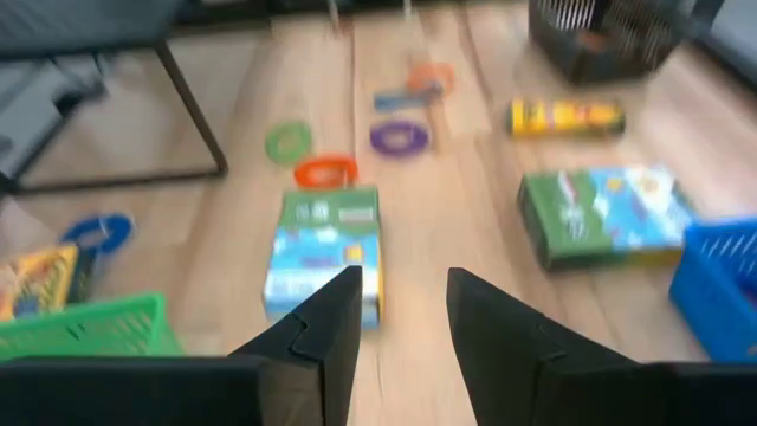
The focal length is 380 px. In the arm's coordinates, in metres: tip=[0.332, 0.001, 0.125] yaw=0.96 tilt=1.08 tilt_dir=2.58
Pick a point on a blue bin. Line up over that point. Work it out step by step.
Blue bin: at (716, 273)
Spot straight below the gripper: (417, 413)
Error right in the picture ≈ 0.156 m
Error up in the picture ≈ 0.047 m
Picture right, in the arm's axes = (cos(yaw), sin(yaw)) = (cos(0.96), sin(0.96)) = (0.574, 0.819)
Picture up, in the arm's axes = (-sin(yaw), cos(yaw)) = (-0.819, 0.574)
Move = error right × picture right + error up × picture up = 0.156 × (0.574, 0.819) + 0.047 × (-0.819, 0.574) = (0.051, 0.155) m
Goal = tip + move = (0.332, 0.001) + (0.051, 0.155) = (0.383, 0.156) m
Distance to move = √(0.051² + 0.155²) = 0.163 m
Lined up before moving (within 0.02 m)? 0.163 ≥ 0.02, so no
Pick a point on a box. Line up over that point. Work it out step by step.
Box: at (610, 214)
Spot straight below the gripper: (417, 413)
Error right in the picture ≈ 0.141 m
Error up in the picture ≈ 0.114 m
Picture right, in the arm's axes = (cos(yaw), sin(yaw)) = (cos(0.96), sin(0.96)) = (0.574, 0.819)
Picture up, in the arm's axes = (-sin(yaw), cos(yaw)) = (-0.819, 0.574)
Move = error right × picture right + error up × picture up = 0.141 × (0.574, 0.819) + 0.114 × (-0.819, 0.574) = (-0.012, 0.181) m
Goal = tip + move = (0.332, 0.001) + (-0.012, 0.181) = (0.320, 0.182) m
Distance to move = √((-0.012)² + 0.181²) = 0.181 m
Lined up before moving (within 0.02 m)? 0.181 ≥ 0.02, so no
